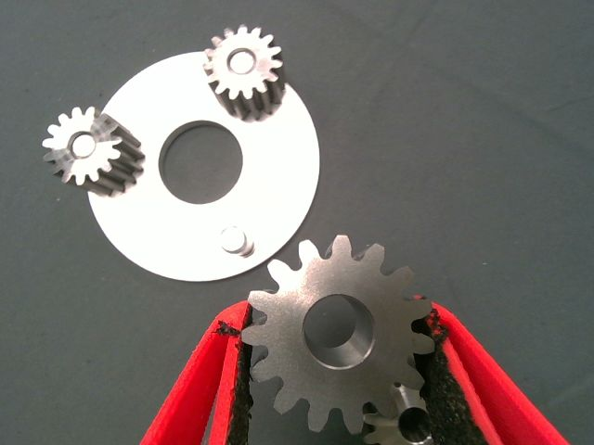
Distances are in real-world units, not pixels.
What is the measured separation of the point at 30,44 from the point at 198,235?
17.7 centimetres

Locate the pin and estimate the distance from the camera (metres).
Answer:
(236,240), 0.181 metres

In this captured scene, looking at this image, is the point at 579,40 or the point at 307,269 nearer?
the point at 307,269

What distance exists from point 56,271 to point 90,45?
14.8 cm

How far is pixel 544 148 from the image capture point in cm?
21.4

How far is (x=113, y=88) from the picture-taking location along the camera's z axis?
0.747ft

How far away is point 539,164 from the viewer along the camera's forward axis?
0.212 m

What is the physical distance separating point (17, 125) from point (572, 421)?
37.1 cm

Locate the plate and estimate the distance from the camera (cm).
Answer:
[278,199], 20.8 cm

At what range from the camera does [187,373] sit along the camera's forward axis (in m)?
0.068

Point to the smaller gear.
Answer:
[339, 344]

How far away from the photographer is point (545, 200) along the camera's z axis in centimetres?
20.9

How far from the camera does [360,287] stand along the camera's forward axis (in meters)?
0.077

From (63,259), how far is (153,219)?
0.204 ft

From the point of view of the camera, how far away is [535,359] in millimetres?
195

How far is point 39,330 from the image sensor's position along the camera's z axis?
0.687 ft

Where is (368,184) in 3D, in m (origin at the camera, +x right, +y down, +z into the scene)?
(0.040, -0.020, 0.215)

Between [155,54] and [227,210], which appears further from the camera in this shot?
[155,54]

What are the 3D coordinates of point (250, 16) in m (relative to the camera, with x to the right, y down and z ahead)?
(-0.034, -0.131, 0.230)

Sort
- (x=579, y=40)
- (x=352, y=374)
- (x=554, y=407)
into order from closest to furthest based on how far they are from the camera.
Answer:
1. (x=352, y=374)
2. (x=554, y=407)
3. (x=579, y=40)
